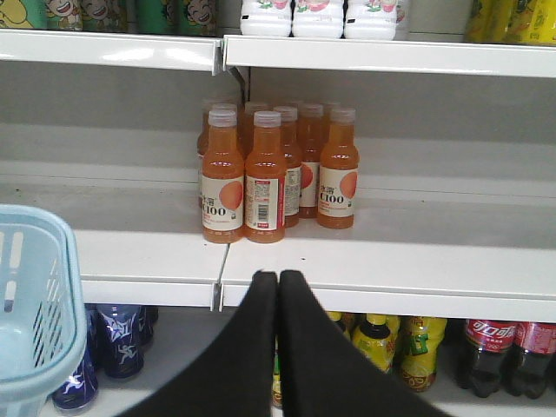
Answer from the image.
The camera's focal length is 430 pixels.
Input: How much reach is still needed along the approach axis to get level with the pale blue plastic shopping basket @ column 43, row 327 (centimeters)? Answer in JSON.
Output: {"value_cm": 21.8}
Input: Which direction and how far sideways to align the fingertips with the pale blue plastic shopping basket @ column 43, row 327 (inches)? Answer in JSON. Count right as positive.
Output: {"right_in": -8.0}
